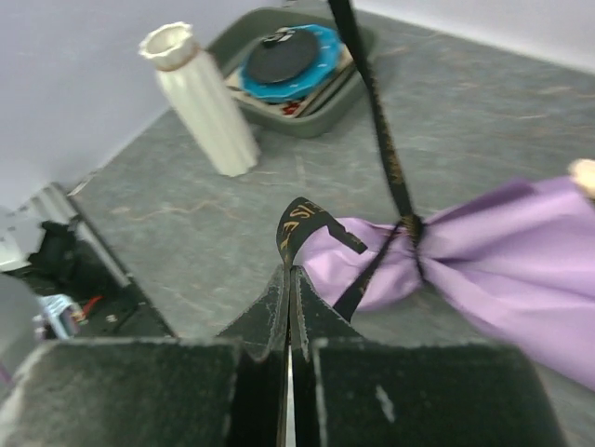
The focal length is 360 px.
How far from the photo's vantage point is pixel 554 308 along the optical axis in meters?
0.316

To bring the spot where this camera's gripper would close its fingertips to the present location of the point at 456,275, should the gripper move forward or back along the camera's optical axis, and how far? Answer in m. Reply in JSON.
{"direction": "forward", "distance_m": 0.221}

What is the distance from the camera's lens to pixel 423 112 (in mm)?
595

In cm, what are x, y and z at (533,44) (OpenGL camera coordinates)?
(39.5, 29.9, -59.7)

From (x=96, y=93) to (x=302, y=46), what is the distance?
1.413ft

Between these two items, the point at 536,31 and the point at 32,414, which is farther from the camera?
the point at 536,31

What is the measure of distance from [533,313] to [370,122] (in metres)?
0.393

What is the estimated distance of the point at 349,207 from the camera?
54.4cm

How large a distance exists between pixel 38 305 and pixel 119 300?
175 millimetres

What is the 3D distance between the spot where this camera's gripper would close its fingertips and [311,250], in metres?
0.312

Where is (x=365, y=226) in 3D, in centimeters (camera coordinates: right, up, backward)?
(9.1, -0.3, -47.3)

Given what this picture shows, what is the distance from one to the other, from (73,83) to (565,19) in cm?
85.4

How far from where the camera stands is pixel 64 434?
0.029 m

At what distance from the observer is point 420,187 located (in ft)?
1.732

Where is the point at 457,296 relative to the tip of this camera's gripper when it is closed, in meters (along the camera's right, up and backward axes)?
(0.165, -0.052, -0.215)

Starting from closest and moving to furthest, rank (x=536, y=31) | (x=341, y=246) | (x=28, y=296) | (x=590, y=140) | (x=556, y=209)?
(x=556, y=209)
(x=341, y=246)
(x=590, y=140)
(x=536, y=31)
(x=28, y=296)

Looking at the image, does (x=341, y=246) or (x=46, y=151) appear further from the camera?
(x=46, y=151)

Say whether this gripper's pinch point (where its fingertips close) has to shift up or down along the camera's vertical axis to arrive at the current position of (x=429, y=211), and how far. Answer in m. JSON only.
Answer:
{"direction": "up", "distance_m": 0.038}

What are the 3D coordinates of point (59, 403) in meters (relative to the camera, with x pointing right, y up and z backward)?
(-0.020, -0.015, -0.031)

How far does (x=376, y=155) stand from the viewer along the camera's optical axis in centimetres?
57.7

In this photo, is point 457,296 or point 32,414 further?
point 457,296

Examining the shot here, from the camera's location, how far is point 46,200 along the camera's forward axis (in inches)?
28.98

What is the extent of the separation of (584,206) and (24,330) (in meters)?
0.779

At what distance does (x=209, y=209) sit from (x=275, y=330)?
0.550m

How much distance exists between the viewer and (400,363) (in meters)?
0.033

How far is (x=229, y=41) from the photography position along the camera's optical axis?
2.549 feet

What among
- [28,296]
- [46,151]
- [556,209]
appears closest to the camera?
[556,209]
